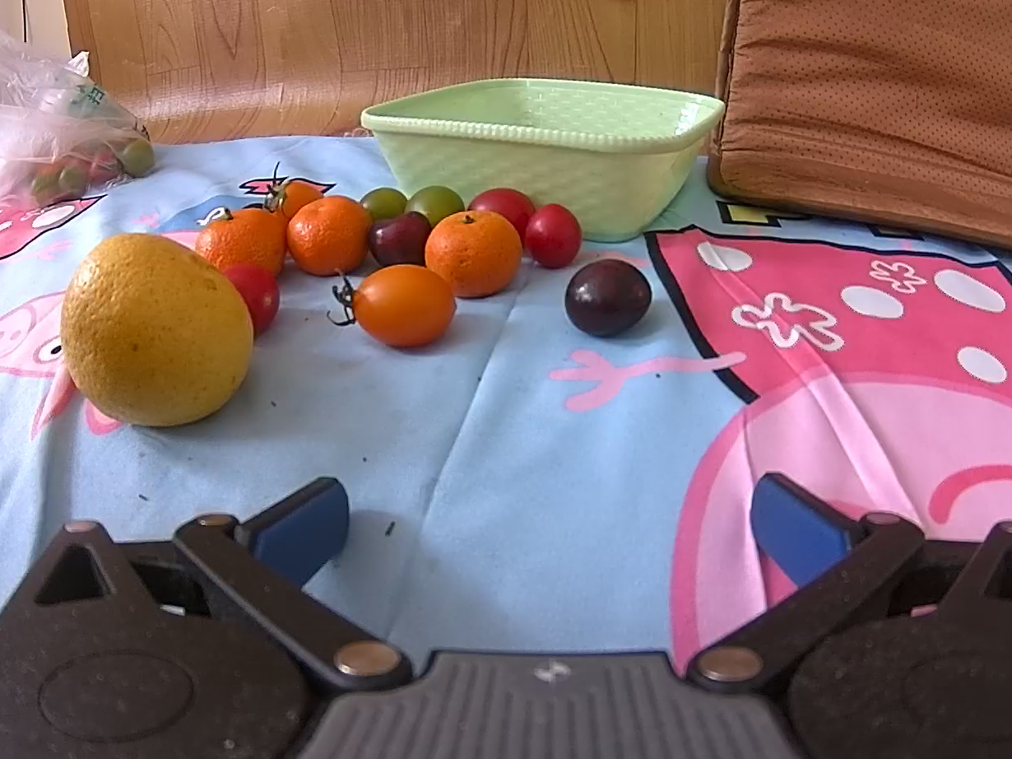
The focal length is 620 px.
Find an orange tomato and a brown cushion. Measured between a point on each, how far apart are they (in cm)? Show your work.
Orange tomato: pixel (405, 304), depth ≈ 20.3 cm
Brown cushion: pixel (912, 74), depth ≈ 39.5 cm
Gap across the image ≈ 39.6 cm
Depth gap = 39.5 − 20.3 = 19.2 cm
Total distance = √(gap across the image² + depth gap²) = √(39.6² + 19.2²) = 44.0 cm
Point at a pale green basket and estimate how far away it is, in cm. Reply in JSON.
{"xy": [610, 152], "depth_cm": 25.2}
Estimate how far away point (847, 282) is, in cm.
25.9
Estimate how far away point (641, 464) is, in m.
0.17
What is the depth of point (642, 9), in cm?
44.2
